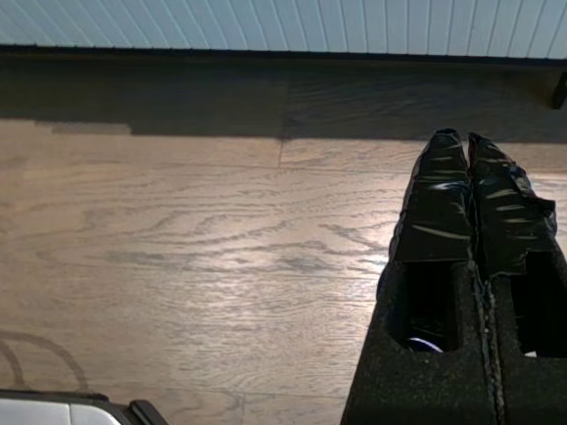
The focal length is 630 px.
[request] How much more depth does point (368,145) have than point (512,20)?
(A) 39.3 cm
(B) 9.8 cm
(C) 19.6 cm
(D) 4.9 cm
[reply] C
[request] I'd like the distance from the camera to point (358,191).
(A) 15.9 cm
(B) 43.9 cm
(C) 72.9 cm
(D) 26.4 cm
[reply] C
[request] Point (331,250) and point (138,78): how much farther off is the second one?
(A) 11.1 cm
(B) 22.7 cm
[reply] A
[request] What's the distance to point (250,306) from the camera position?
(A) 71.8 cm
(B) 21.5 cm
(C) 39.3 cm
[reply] A
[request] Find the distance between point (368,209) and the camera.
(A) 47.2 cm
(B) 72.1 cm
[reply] B
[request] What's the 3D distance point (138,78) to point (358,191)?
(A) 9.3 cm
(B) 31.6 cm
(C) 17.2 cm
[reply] B
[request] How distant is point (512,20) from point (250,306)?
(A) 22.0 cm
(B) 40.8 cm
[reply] B
